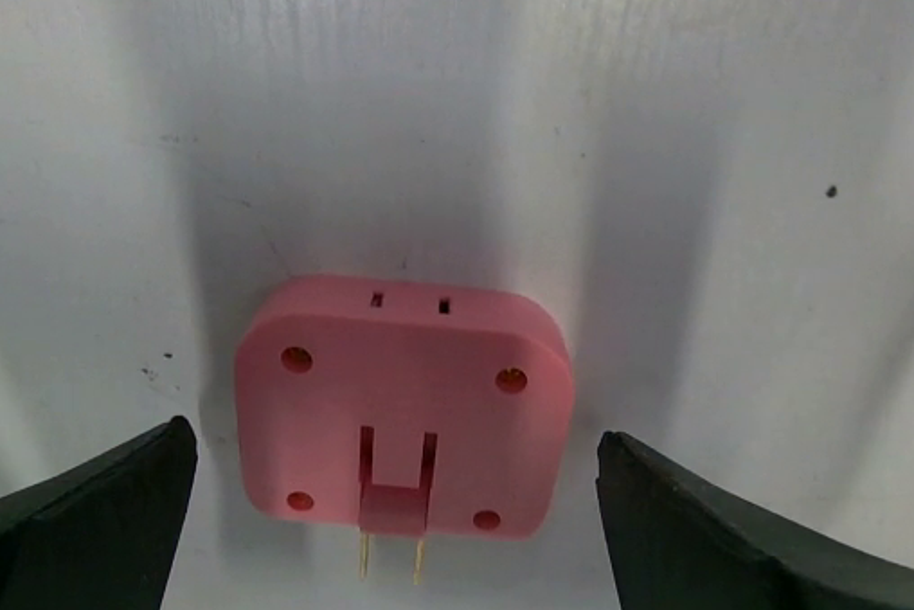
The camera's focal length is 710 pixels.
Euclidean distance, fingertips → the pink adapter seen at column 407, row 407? Close to 0.018 m.
